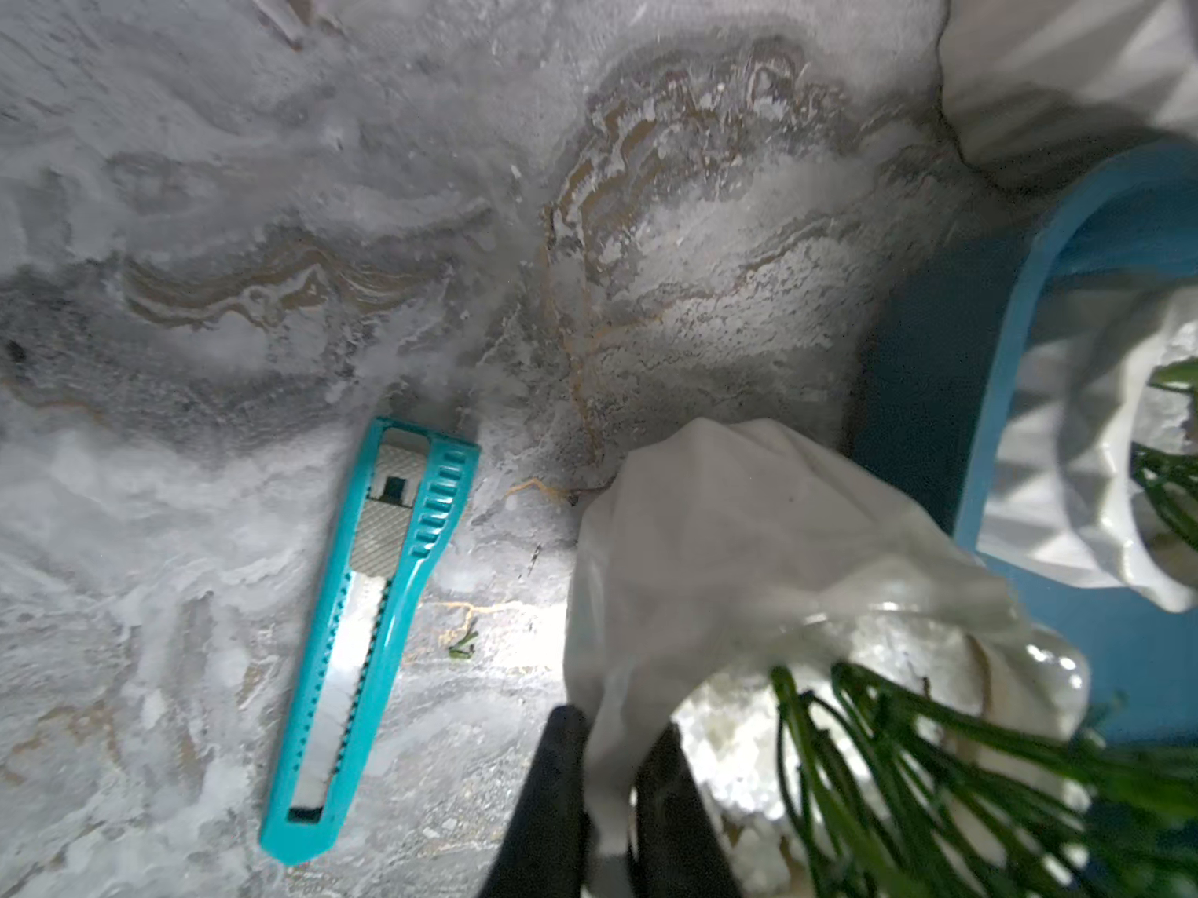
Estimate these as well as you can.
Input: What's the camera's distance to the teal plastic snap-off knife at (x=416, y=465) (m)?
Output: 0.154 m.
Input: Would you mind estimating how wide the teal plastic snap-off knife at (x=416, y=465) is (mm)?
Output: 28 mm.
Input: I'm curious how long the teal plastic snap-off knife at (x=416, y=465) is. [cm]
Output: 14.1 cm.
